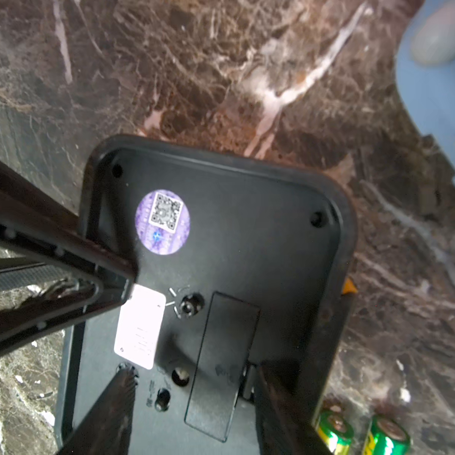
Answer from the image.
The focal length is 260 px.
What up/down adjustment of the end effector, in its own frame, centers it on the green-and-gold cylindrical battery at (389, 440)? (in cm)
Answer:
down by 3.0
Work out whether, in its camera frame, the gripper shifts up or down to point straight at the purple sticker.
Answer:
up
Approach-axis distance from fingertips to the purple sticker, please. (in cm)
Answer:
2.7
